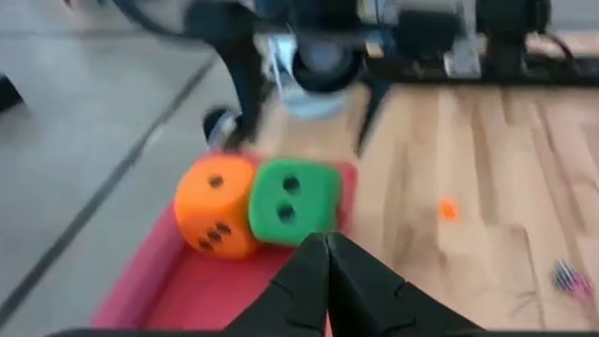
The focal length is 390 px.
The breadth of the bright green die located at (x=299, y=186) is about 82 millimetres.
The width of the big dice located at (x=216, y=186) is 73 millimetres.
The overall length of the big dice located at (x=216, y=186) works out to 106 millimetres.
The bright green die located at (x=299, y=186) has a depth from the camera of 380 millimetres.
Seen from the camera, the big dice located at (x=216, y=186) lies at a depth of 403 millimetres.
